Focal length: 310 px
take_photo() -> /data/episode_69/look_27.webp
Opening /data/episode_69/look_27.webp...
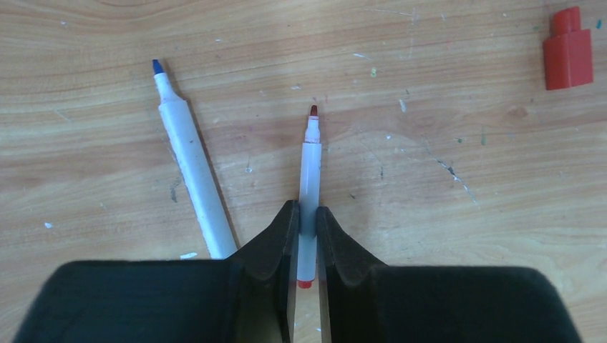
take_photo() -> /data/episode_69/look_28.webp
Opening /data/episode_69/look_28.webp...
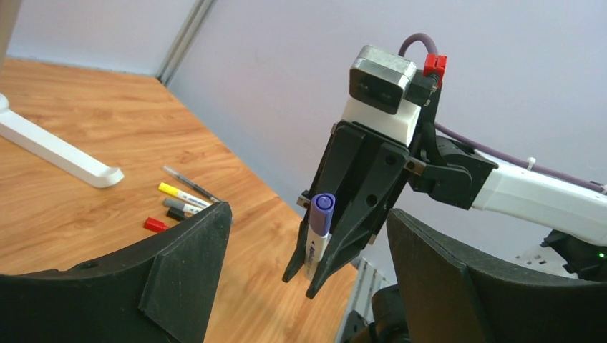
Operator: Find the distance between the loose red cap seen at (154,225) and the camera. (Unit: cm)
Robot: 43 cm.
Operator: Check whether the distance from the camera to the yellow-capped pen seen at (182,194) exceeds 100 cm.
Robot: No.
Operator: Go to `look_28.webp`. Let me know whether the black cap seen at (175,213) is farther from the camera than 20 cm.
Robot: Yes.
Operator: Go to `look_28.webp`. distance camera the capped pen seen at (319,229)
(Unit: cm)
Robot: 17 cm.
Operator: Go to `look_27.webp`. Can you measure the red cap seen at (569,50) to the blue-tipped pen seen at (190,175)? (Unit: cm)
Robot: 18 cm.
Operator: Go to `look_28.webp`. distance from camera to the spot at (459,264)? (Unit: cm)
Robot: 8 cm.
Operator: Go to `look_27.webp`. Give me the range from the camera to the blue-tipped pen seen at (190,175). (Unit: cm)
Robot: 14 cm.
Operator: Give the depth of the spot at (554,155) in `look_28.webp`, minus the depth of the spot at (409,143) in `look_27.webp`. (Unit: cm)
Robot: 47 cm.
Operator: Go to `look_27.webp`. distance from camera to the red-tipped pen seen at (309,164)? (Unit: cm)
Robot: 14 cm.
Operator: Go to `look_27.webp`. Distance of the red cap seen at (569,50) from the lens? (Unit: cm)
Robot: 13 cm.
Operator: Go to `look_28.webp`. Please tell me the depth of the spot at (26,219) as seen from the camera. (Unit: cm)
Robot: 33 cm.
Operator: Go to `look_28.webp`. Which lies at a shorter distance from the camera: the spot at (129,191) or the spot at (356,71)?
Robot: The spot at (356,71).
